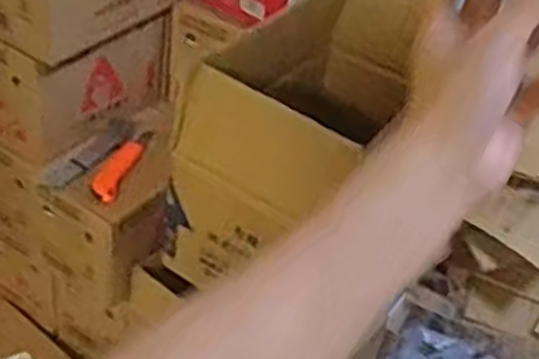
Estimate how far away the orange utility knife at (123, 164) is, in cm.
130.8
